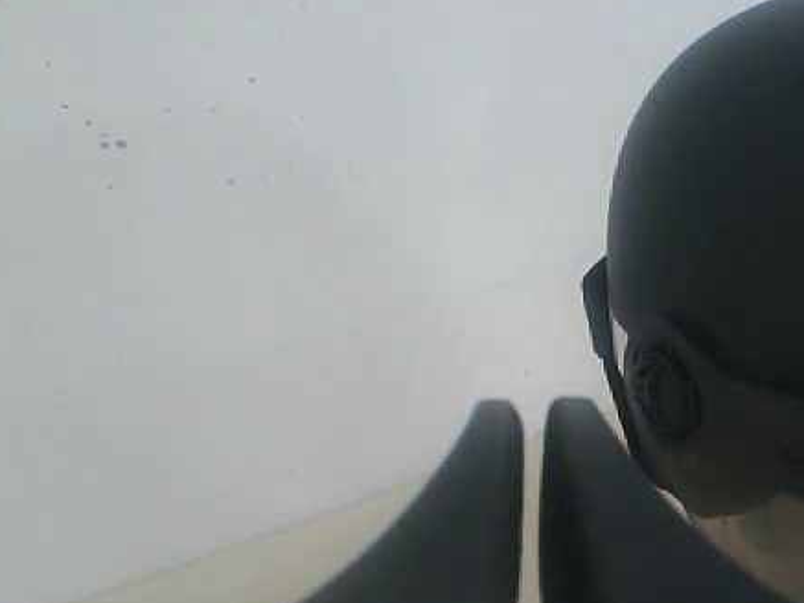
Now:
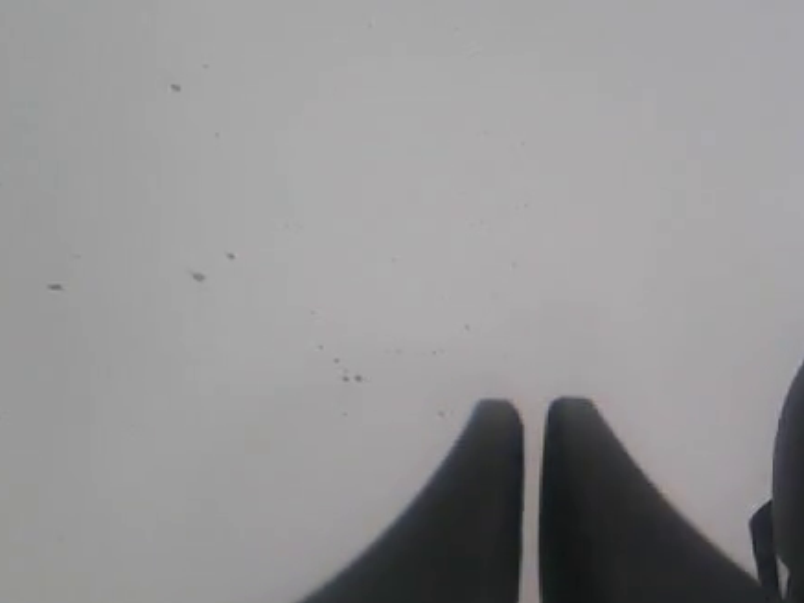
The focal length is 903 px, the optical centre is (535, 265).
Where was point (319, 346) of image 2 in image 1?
[62, 105]
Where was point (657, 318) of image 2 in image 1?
[477, 65]
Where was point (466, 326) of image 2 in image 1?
[250, 77]
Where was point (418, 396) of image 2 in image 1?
[199, 162]
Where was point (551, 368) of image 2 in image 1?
[357, 125]
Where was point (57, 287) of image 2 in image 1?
out of view
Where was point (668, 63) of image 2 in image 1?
out of view
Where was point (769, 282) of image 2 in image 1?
[599, 20]
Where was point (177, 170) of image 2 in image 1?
out of view
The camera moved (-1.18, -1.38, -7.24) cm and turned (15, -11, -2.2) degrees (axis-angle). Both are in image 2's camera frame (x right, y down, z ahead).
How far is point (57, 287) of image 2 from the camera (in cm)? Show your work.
In image 1: out of view, so can't triangulate
Depth ≈ 63.5 cm
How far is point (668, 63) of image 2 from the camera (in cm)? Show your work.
In image 1: out of view, so can't triangulate
Depth ≈ 74.5 cm
